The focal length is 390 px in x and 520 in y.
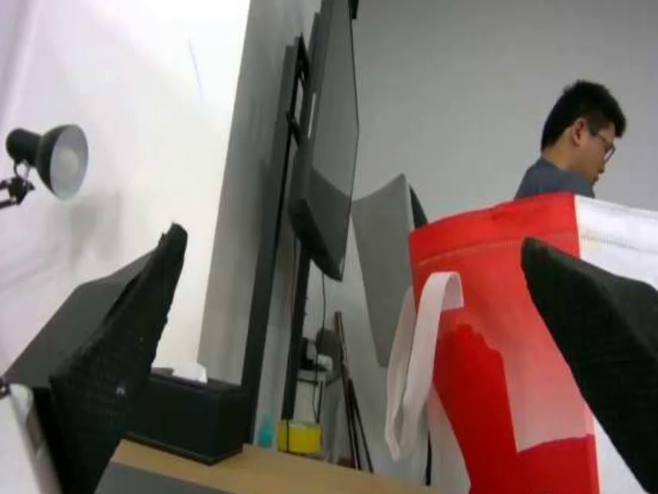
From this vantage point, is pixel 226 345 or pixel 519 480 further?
pixel 226 345

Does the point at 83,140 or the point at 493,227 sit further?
the point at 83,140

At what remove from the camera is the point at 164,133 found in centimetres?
96.3

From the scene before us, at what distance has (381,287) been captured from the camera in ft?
6.28

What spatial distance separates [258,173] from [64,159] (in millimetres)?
475

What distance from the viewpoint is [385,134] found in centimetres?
307.9

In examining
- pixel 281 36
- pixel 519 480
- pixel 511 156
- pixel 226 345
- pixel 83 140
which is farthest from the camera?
pixel 511 156

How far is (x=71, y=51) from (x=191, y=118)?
0.42 metres

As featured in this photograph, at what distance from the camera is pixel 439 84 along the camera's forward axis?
3058mm

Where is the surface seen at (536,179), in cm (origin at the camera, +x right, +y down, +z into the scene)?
(60.0, -14.6, 111.8)

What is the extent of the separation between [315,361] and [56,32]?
1.61m

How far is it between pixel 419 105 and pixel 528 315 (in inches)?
116.49

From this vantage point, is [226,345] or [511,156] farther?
[511,156]

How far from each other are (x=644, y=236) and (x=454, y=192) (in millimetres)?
2698

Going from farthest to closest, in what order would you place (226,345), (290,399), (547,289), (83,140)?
1. (290,399)
2. (226,345)
3. (83,140)
4. (547,289)

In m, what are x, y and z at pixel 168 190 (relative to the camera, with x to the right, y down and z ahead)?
(-0.393, -0.104, 0.943)

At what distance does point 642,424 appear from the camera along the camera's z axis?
8.5 centimetres

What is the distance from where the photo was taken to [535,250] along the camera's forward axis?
4.76 inches

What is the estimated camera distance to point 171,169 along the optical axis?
0.95 m

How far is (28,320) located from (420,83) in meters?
2.83

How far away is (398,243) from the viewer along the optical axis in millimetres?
1708

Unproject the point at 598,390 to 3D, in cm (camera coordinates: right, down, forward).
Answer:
(6.8, 2.7, 9.7)

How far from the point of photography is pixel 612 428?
9.4 centimetres
